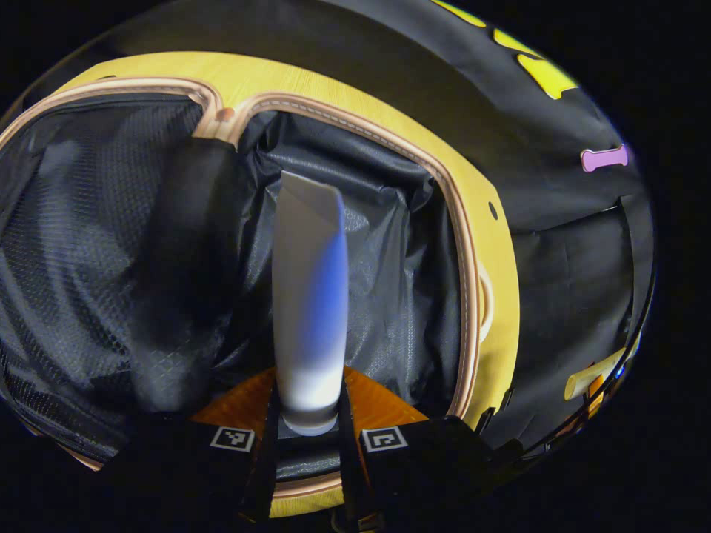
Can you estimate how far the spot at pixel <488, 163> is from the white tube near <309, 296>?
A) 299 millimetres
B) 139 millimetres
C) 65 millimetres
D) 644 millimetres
D
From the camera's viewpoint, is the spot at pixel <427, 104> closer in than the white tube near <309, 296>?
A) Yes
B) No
B
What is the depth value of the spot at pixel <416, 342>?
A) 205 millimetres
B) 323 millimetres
A
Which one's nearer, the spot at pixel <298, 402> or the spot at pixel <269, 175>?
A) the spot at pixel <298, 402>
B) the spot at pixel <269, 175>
A
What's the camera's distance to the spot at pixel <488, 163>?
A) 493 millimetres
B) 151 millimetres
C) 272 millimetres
A
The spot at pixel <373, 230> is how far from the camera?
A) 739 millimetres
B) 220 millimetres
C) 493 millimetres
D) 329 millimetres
B
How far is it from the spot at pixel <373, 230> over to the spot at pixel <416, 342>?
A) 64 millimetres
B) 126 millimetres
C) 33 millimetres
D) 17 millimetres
B
